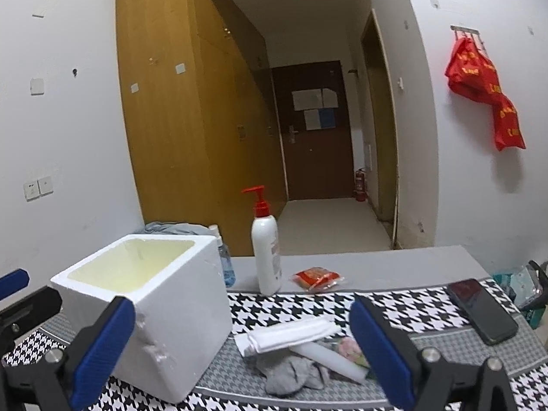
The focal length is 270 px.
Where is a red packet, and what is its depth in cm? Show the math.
Pixel: (316, 276)
Opposite edges: (297, 284), (338, 273)
Size in pixels = √((338 − 297)² + (284 − 273)²) = 42 px
True size ≈ 8.1 cm
Distance = focal length × true size / size in pixels = 270 × 8.1 / 42 = 52.1 cm
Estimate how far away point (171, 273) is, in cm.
27.2
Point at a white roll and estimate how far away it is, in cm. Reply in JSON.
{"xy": [329, 357], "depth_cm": 28.3}
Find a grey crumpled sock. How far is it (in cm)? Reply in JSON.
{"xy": [290, 377], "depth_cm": 27.7}
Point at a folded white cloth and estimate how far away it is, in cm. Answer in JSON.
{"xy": [283, 336], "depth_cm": 30.5}
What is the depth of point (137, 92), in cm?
150.3
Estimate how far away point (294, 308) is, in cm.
43.3
